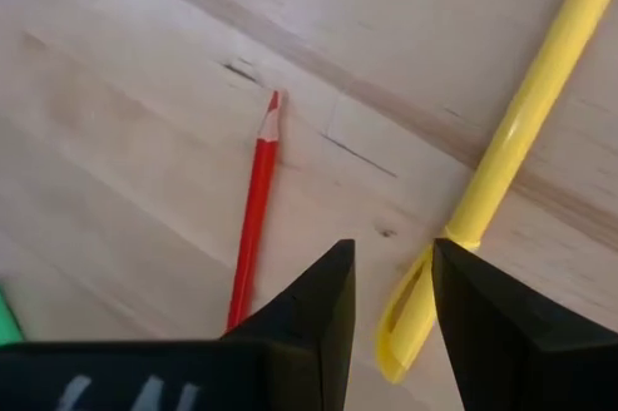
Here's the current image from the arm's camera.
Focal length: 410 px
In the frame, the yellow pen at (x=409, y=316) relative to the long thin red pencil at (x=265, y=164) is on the right.
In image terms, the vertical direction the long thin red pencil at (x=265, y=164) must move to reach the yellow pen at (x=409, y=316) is down.
